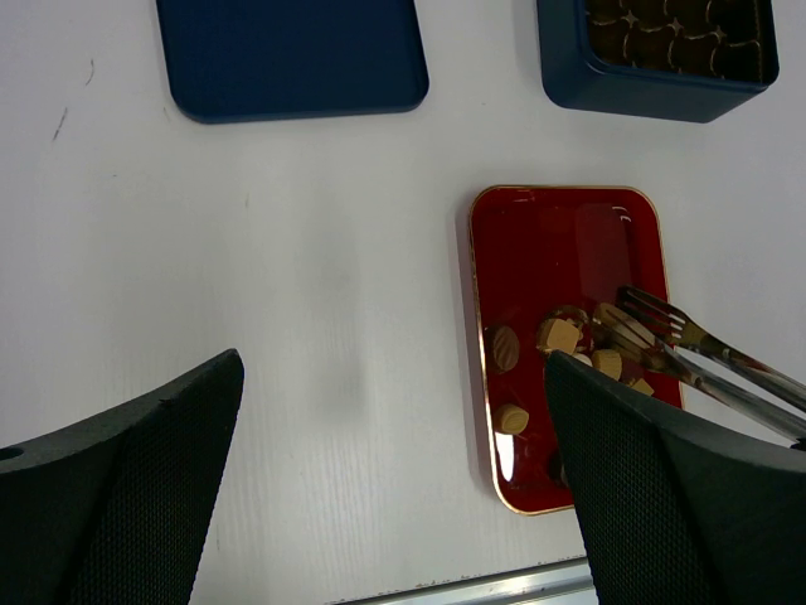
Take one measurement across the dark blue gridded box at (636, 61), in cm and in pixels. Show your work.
Real size ≈ 19.3 cm
Endpoints: (542, 61), (777, 61)
Size in the image = 777 - 542 = 235 px
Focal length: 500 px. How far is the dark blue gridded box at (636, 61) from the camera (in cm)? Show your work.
Distance = focal length * real size / size in the image = 500 * 19.3 / 235 = 41.1 cm
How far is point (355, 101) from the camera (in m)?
0.361
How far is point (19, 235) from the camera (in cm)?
30.2
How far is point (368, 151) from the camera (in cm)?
36.5
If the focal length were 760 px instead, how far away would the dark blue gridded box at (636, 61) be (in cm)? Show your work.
Distance = focal length * real size / size in the image = 760 * 19.3 / 235 = 62.4 cm
